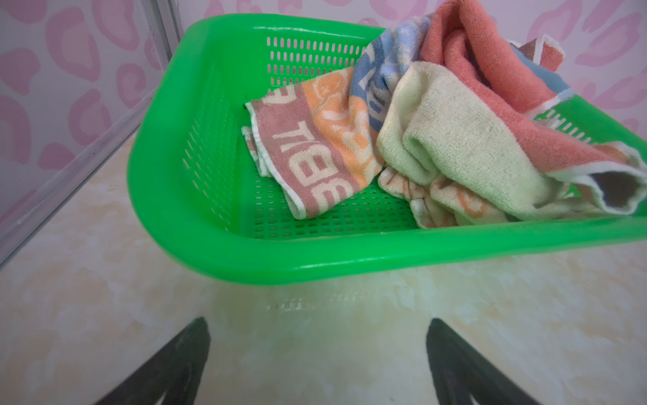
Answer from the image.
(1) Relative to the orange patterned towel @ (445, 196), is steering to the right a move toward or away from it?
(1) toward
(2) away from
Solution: 1
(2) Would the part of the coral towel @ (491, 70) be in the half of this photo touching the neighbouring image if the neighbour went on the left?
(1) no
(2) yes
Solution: 1
